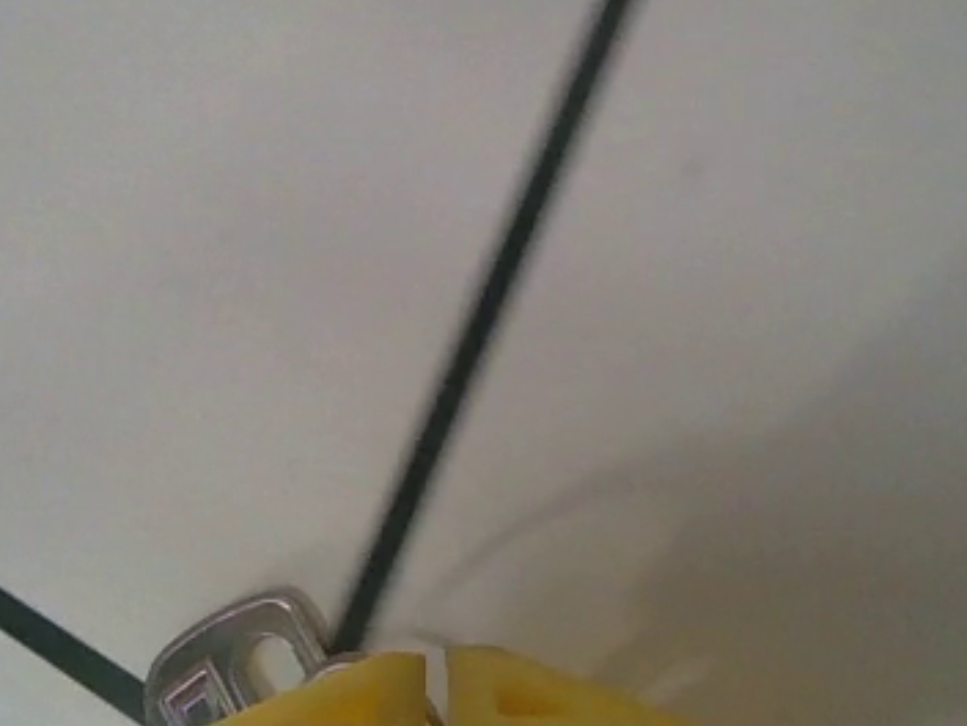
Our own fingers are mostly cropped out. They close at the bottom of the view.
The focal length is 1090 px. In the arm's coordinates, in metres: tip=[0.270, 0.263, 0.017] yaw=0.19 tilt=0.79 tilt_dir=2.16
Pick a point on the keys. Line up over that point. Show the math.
Keys: pixel (229, 664)
Going straight down, the gripper lands at: (465, 701)
Offset right in the picture: about -0.025 m
Offset up in the picture: about 0.004 m
Picture right, in the arm's axes = (cos(yaw), sin(yaw)) = (cos(0.19), sin(0.19)) = (0.982, 0.189)
Picture up, in the arm's axes = (-sin(yaw), cos(yaw)) = (-0.189, 0.982)
Move = offset right * picture right + offset up * picture up = -0.025 * (0.982, 0.189) + 0.004 * (-0.189, 0.982) = (-0.025, -0.001) m
New position = tip + move = (0.270, 0.263) + (-0.025, -0.001) = (0.245, 0.262) m
Distance to move = sqrt((-0.025)^2 + (-0.001)^2) = 0.025 m
Lined up before moving (within 0.02 m)? 0.025 >= 0.02, so no
